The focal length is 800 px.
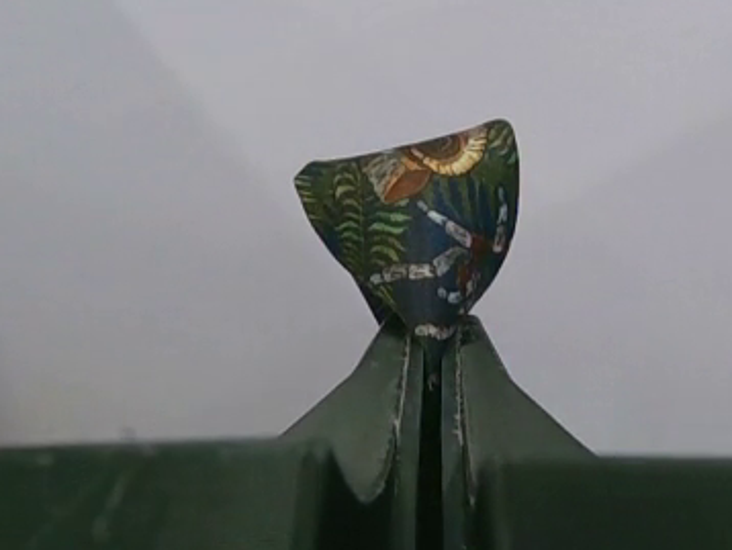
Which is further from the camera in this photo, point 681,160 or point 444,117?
point 444,117

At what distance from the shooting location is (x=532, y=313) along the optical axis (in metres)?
0.661

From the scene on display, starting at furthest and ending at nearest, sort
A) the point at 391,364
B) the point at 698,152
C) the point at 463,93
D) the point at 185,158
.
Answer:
the point at 185,158, the point at 463,93, the point at 698,152, the point at 391,364

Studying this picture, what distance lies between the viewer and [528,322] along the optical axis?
665 millimetres

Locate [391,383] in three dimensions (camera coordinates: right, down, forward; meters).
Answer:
(0.004, 0.014, 0.107)

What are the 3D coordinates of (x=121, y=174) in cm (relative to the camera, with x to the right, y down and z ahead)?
(-22.2, -9.3, 75.8)

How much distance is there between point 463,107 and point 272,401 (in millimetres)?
356

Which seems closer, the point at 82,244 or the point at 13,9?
the point at 13,9

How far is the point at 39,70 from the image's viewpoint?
0.744m

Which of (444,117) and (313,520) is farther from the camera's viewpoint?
(444,117)

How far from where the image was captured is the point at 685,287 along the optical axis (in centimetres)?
60.3

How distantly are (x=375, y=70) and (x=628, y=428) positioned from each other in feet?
1.193

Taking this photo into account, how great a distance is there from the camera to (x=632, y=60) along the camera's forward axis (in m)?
0.553

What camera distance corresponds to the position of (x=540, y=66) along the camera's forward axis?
579 mm

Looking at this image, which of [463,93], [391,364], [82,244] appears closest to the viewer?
[391,364]

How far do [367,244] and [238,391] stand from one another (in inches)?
27.87

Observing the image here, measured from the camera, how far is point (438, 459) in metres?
0.106

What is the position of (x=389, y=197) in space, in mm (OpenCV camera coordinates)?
(4, -12, 125)

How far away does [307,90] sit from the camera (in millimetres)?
655

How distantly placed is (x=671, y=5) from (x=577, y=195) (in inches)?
6.15

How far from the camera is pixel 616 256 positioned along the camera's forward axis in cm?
61.5

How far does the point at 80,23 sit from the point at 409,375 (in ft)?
2.258

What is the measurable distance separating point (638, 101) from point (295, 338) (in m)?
0.380
